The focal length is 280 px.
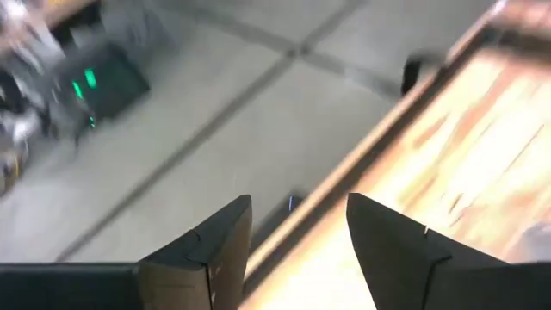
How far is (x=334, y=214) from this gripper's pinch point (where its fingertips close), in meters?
0.412

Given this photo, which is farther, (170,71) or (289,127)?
(170,71)

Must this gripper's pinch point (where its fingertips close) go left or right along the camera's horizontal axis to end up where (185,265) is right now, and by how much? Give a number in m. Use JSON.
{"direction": "left", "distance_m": 0.029}

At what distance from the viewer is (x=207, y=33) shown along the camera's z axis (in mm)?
3118

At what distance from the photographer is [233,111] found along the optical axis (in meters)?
2.214

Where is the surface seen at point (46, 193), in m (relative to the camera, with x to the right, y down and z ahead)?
(-1.875, 0.288, 2.239)

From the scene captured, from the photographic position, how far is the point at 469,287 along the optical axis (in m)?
0.048

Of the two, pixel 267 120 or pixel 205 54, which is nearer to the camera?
pixel 267 120

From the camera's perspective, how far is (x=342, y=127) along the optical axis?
181.6 centimetres

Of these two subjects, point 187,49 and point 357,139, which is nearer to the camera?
point 357,139

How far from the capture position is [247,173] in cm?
181.5

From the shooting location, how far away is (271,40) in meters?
2.679

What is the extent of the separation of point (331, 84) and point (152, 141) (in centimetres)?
149.3

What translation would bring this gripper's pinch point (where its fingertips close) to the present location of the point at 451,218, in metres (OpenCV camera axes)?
(0.267, 0.077, 0.331)

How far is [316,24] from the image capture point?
260.6cm

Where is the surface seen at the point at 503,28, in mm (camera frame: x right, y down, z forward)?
(504, -289, 617)

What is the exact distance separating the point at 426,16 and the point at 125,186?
2687 mm

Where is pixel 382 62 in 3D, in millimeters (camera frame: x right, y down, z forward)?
(780, -709, 2061)

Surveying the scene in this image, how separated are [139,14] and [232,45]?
0.886m

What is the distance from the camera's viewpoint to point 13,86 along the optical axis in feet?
6.754

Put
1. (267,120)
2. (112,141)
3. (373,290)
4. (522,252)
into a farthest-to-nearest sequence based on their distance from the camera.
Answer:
(112,141), (267,120), (522,252), (373,290)

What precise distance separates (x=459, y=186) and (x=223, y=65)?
249.9 cm

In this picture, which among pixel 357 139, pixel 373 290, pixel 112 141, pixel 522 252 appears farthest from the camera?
pixel 112 141

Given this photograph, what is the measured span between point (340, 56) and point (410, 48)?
0.515 metres

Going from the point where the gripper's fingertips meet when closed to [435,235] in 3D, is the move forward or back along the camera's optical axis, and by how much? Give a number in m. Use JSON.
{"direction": "back", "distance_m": 0.039}

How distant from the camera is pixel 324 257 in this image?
463 millimetres

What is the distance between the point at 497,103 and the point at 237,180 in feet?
4.806
